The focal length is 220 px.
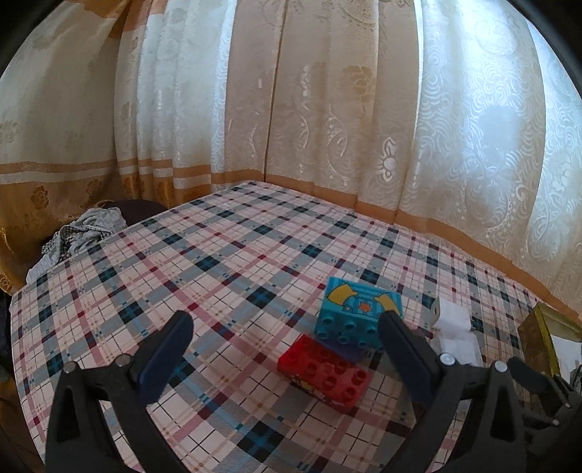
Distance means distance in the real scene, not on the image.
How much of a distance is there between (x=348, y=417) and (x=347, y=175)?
40.4cm

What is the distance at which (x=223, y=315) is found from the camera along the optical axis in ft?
0.63

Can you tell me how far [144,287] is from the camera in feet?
0.67

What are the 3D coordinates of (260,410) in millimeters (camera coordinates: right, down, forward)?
(-17, 111, 123)

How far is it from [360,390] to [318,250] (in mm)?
199

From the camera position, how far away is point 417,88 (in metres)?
0.24

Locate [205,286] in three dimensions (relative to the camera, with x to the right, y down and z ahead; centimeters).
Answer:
(-8.4, 3.9, 22.2)

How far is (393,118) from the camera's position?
0.29 m

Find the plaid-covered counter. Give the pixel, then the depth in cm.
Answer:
(218, 254), 27.0 cm

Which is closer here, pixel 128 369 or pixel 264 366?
pixel 128 369

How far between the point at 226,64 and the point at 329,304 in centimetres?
53.9

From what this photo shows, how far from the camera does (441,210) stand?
34.9 cm

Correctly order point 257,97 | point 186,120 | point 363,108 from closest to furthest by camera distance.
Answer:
point 363,108
point 257,97
point 186,120

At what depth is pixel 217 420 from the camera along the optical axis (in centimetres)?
11.2

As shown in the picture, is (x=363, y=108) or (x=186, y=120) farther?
(x=186, y=120)

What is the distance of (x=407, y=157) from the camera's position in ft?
1.05

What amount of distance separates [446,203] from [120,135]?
116.1 centimetres

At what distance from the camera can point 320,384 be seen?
129 mm
